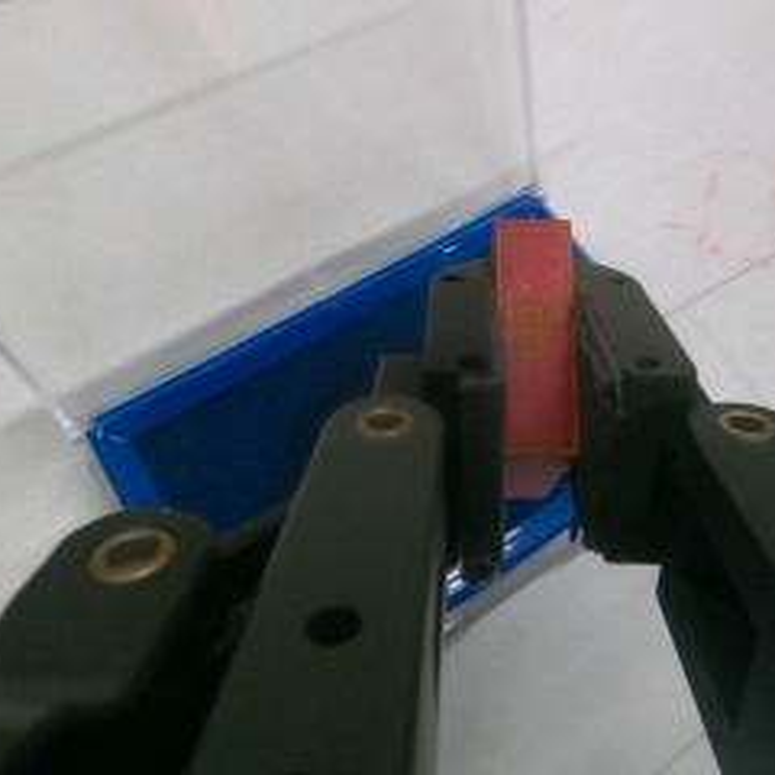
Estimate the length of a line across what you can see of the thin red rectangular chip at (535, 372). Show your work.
Actual size ≈ 4.3 cm
Endpoints: (531, 220), (540, 494)
Size in pixels = sqrt((540 - 531)^2 + (494 - 220)^2) = 274 px
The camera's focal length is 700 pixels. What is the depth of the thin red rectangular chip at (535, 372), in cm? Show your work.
Depth = focal length * actual size / size in pixels = 700 * 4.3 / 274 = 11.0 cm
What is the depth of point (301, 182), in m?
0.214
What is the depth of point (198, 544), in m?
0.065
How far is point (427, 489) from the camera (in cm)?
6.9
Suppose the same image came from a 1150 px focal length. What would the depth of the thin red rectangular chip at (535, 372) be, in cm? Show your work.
Depth = focal length * actual size / size in pixels = 1150 * 4.3 / 274 = 18.0 cm
